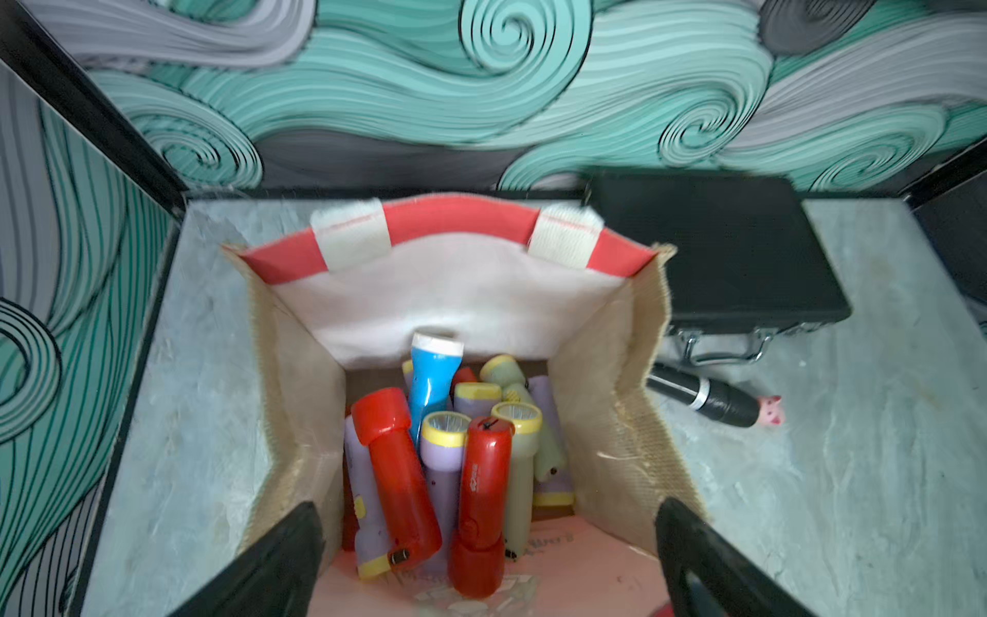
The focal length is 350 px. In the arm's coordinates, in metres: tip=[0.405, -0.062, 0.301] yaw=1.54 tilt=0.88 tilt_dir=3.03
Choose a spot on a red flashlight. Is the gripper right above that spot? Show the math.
Red flashlight: at (382, 416)
Spot straight below the gripper: (466, 488)
Gap right in the image ≈ -0.071 m
Gap up in the image ≈ 0.051 m
Image right, in the arm's axes = (cos(yaw), sin(yaw)) = (cos(1.54), sin(1.54)) = (0.031, 1.000)
Image up, in the arm's axes = (-sin(yaw), cos(yaw)) = (-1.000, 0.031)
Move = gap right * image right + gap up * image up = -0.071 * (0.031, 1.000) + 0.051 * (-1.000, 0.031) = (-0.053, -0.069) m
Target = tip + move = (0.405, -0.062) + (-0.053, -0.069) = (0.352, -0.131) m
Length of the move = sqrt((-0.053)^2 + (-0.069)^2) = 0.087 m
Lined up (within 0.02 m)? 0.087 >= 0.02, so no
